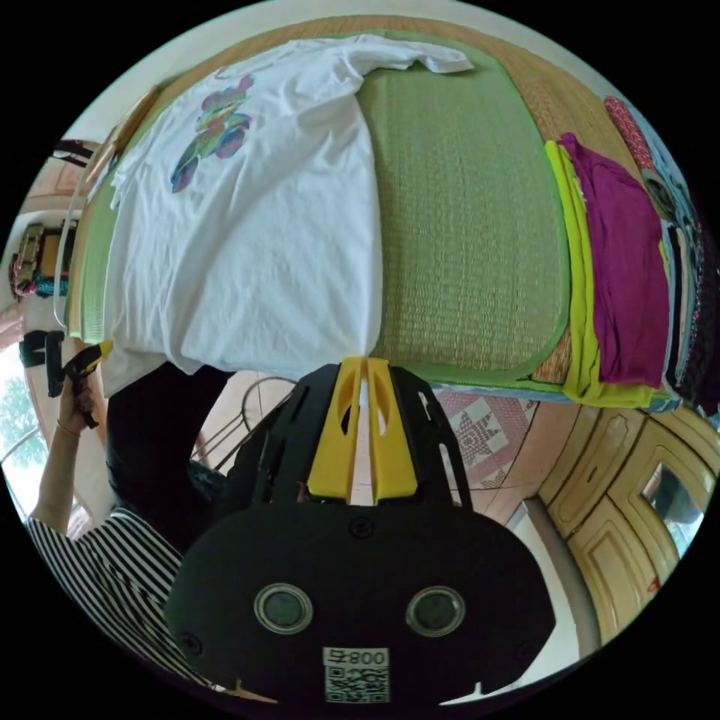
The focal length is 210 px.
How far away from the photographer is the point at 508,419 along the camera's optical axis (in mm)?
913

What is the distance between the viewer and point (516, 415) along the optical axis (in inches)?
35.51

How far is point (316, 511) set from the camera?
48mm

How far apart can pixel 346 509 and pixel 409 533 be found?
0.02m

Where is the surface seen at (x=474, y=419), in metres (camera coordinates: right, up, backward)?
(0.550, -0.260, -0.938)

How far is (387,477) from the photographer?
6.4cm

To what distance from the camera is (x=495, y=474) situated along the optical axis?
1.00 metres

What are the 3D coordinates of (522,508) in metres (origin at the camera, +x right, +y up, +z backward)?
(1.144, -1.016, -1.038)

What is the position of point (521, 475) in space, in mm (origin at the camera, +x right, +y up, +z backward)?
(990, -673, -987)

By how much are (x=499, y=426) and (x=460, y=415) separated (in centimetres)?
23.7

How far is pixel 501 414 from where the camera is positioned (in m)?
0.91

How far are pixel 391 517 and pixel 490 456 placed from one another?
1246 mm

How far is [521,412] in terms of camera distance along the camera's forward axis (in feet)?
2.93

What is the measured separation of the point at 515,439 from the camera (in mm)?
934

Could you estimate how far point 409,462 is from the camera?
68 mm

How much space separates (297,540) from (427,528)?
3.4 cm
